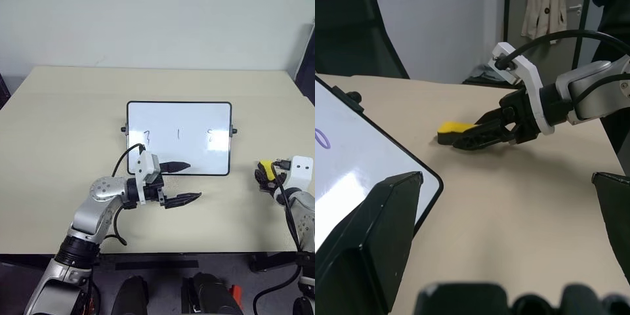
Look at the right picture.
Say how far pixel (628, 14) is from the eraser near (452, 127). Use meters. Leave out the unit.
0.936

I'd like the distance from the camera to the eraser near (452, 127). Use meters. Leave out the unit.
0.346

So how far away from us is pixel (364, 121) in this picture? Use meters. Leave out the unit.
0.232

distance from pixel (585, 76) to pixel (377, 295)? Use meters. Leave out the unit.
0.269

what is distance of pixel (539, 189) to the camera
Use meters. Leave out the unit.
0.281

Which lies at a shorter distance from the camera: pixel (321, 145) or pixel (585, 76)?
pixel (321, 145)

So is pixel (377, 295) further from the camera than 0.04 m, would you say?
Yes.

